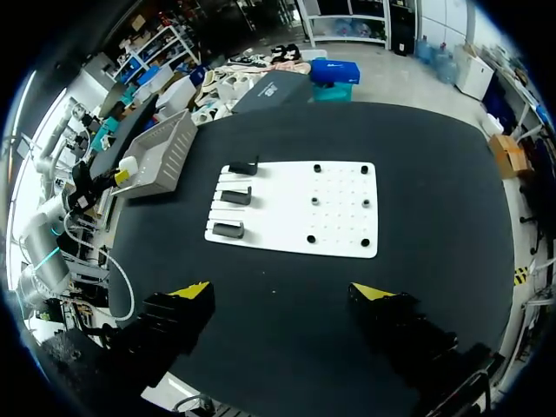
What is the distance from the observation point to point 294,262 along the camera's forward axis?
27.6 cm

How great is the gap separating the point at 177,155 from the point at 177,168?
0.124 ft

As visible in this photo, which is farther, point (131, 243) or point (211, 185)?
point (131, 243)

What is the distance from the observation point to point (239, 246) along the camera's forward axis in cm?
31.1

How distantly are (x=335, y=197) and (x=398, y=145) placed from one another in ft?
0.58

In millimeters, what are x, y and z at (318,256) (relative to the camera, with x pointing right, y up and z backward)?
(55, -58, -269)

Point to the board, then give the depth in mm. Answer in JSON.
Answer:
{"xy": [339, 213], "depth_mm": 271}

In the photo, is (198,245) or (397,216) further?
(198,245)

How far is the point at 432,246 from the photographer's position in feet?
0.71

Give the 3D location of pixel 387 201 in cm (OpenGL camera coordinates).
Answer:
(17.2, 2.8, -26.1)

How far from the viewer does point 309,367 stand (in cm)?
21.7

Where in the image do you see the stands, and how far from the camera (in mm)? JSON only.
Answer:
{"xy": [233, 196], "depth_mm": 305}

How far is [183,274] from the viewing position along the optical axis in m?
0.33

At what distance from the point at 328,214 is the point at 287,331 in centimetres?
19.5

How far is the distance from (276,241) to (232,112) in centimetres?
63.3

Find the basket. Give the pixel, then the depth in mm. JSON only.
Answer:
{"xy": [166, 148], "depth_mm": 358}

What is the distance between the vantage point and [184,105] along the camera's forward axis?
127.6cm

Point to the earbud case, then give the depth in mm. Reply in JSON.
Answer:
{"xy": [129, 164], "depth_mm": 311}

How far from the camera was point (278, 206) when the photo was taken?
303 millimetres

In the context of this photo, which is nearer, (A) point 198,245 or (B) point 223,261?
(B) point 223,261

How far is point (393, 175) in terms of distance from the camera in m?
0.27
